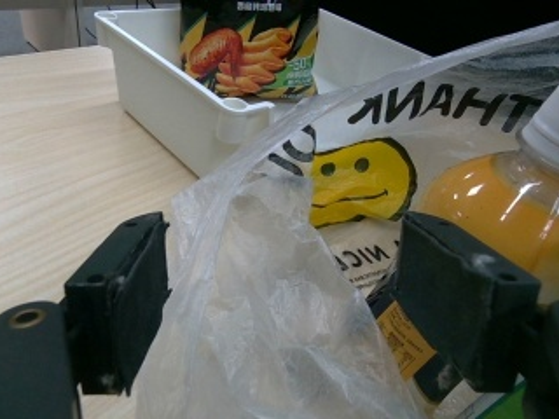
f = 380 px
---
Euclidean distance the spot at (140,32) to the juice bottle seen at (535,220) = 0.35 meters.
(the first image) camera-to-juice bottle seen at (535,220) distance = 0.12 meters.
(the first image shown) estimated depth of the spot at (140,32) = 0.34 meters.
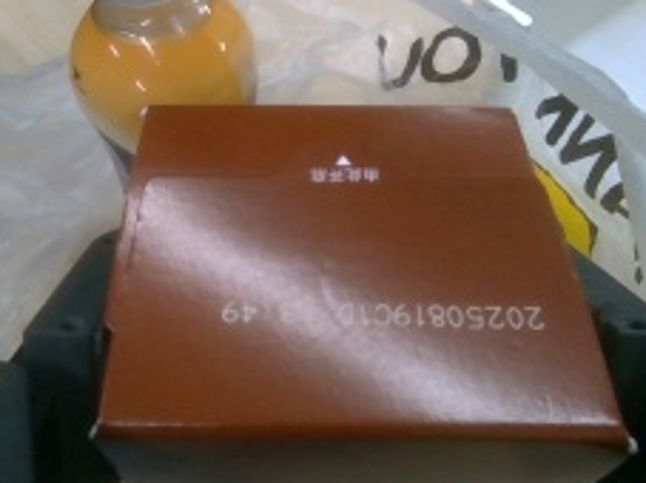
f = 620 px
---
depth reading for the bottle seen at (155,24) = 0.17 meters.
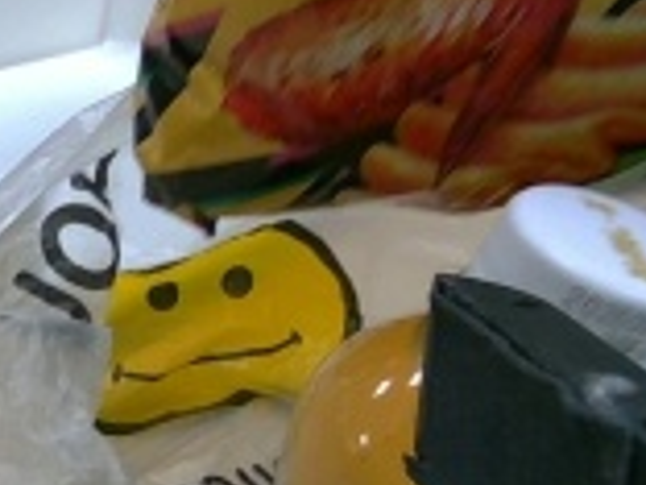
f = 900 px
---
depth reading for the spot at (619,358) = 0.09 meters.
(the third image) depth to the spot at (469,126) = 0.19 meters.
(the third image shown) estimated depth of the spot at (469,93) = 0.19 meters.
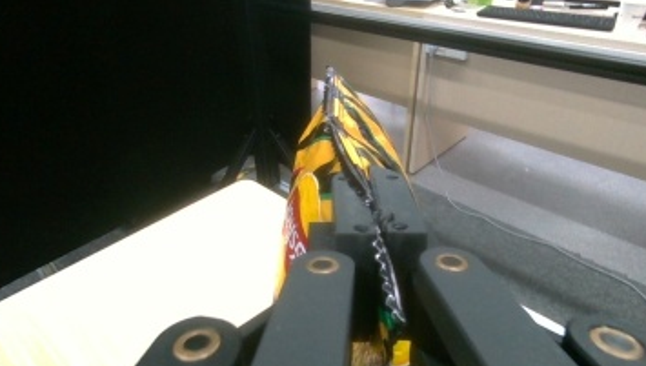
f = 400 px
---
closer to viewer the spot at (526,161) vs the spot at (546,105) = The spot at (546,105).
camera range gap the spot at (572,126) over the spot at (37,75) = 0.30 meters.
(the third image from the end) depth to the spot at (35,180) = 0.28 meters.
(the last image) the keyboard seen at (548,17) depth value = 1.28 meters.
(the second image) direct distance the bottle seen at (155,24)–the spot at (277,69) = 0.13 meters.
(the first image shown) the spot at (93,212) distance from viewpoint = 0.25 meters.
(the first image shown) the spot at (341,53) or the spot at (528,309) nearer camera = The spot at (528,309).
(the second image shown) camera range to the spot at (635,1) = 0.40 meters.
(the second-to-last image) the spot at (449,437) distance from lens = 0.10 meters.
